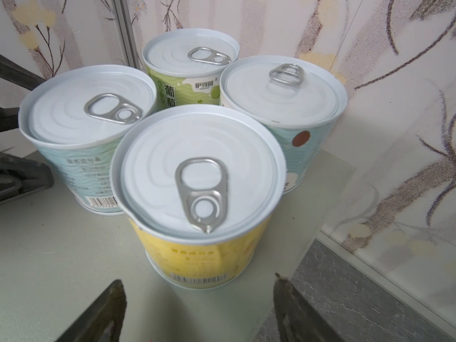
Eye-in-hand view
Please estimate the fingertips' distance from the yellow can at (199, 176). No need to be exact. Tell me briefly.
Distance from the claw tips to the yellow can at (199, 176) is estimated at 5 cm.
